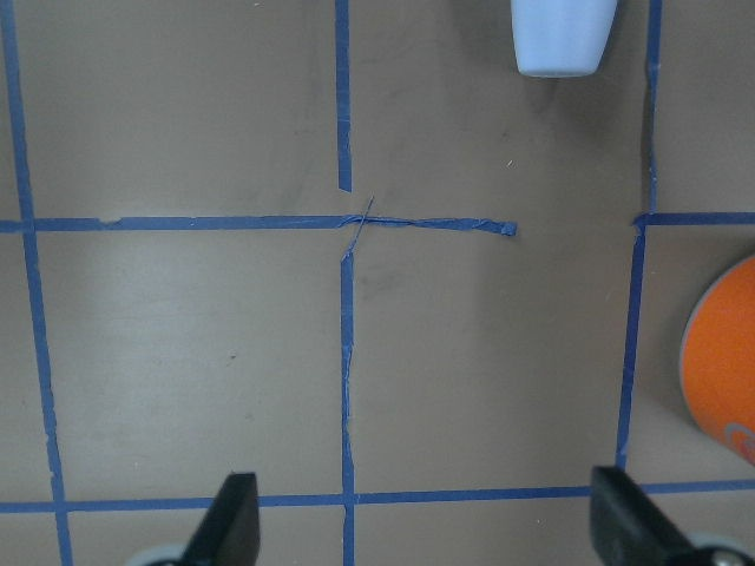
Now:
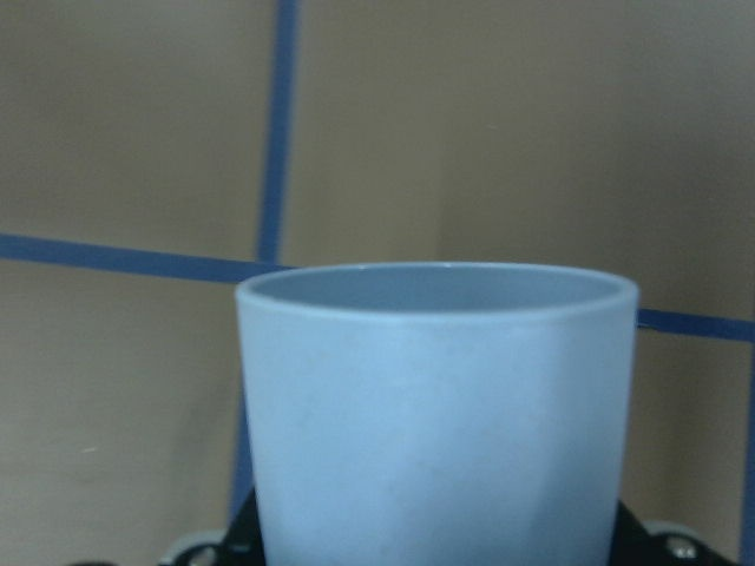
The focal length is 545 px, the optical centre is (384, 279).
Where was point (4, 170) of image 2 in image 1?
out of view
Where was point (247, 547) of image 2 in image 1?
on the gripper
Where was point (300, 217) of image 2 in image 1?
out of view
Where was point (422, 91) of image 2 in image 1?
out of view
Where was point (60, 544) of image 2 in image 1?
[223, 71]
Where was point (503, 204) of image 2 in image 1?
out of view
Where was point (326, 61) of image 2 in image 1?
out of view
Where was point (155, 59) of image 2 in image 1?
out of view
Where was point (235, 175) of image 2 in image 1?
out of view
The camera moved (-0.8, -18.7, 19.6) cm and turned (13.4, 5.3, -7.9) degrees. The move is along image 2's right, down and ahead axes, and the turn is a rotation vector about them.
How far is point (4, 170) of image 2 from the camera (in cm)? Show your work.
Same point in image 1: out of view, so can't triangulate
Estimated depth: about 22.8 cm
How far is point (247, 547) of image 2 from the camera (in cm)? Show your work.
Same point in image 1: it moves with the camera, so can't triangulate
Estimated depth: about 10.3 cm
